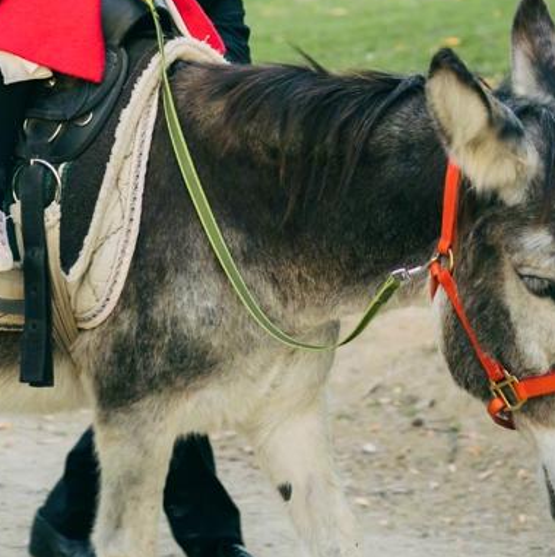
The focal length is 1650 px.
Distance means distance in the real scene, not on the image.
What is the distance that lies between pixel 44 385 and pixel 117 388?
0.66ft

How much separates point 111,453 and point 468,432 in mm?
2707

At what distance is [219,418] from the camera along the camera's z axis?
4.21 m

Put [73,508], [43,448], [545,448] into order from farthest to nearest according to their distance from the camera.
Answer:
[43,448] → [73,508] → [545,448]

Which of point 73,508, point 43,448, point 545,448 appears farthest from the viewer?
point 43,448

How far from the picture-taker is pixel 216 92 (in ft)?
13.9

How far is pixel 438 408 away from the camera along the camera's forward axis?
6.85 metres

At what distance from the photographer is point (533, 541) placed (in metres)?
5.90

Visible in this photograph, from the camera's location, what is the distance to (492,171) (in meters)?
3.63

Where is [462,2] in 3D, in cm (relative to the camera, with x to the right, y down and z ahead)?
(134, -201, 1203)

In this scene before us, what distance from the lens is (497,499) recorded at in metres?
6.20

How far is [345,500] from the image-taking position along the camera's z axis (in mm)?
4332

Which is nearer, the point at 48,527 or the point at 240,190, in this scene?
the point at 240,190

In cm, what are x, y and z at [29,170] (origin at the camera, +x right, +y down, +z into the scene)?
(-63, -27, 416)

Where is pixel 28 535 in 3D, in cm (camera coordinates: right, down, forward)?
(-89, 92, 589)

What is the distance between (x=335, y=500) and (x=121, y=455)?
57 cm

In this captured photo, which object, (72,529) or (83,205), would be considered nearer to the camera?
(83,205)

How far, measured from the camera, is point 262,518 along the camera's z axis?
611cm

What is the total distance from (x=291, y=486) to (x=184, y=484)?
1.03 metres

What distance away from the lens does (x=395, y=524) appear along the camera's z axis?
608cm

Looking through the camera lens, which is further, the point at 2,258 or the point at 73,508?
the point at 73,508

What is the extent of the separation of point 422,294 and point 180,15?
1060 millimetres

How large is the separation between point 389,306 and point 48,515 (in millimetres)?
1922
